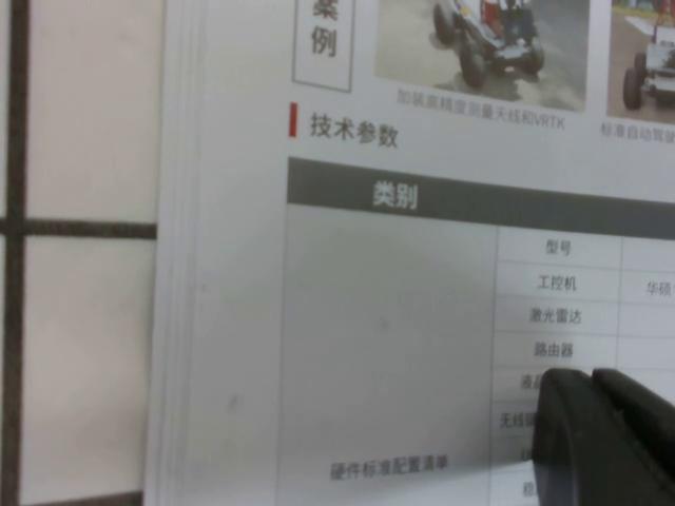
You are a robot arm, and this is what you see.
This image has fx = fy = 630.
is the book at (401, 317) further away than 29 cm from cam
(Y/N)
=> N
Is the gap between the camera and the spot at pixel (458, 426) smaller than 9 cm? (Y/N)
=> N
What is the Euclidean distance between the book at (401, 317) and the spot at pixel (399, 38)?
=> 5.4 cm
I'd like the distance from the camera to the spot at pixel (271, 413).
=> 11.3 cm
